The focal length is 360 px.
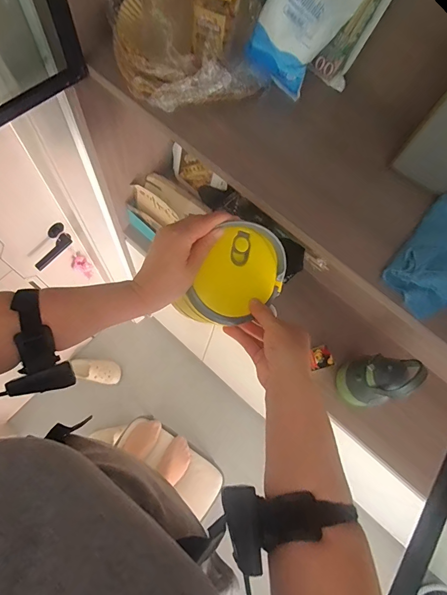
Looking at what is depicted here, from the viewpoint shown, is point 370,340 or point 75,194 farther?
point 370,340

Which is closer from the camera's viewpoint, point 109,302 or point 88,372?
point 109,302

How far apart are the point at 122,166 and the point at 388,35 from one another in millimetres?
566

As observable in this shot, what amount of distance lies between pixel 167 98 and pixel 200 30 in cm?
10.3

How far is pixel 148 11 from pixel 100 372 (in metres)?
1.500

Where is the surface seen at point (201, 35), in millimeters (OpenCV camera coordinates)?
(-32, -351, 481)

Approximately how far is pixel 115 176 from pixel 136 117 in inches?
5.82

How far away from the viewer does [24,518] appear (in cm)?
20.1

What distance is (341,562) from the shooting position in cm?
30.9

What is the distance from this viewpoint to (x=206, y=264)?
1.781ft

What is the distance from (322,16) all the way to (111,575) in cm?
62.2

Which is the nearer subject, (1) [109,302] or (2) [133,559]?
(2) [133,559]

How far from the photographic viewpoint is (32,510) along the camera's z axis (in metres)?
0.208

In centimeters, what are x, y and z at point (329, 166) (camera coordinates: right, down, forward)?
(18.1, -22.8, 64.3)

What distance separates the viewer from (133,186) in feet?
2.946

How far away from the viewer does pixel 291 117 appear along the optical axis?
59.8 centimetres

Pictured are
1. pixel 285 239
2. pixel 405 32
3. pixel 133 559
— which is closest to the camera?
pixel 133 559

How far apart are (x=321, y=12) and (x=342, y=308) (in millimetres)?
861

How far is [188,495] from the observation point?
4.077 feet

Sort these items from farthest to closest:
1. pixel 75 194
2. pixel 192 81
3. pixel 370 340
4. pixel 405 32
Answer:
1. pixel 370 340
2. pixel 75 194
3. pixel 405 32
4. pixel 192 81

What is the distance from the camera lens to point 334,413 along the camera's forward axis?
896 mm

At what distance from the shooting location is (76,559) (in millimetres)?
199

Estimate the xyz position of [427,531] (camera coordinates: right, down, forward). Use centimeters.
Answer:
(20.9, 24.3, 38.9)
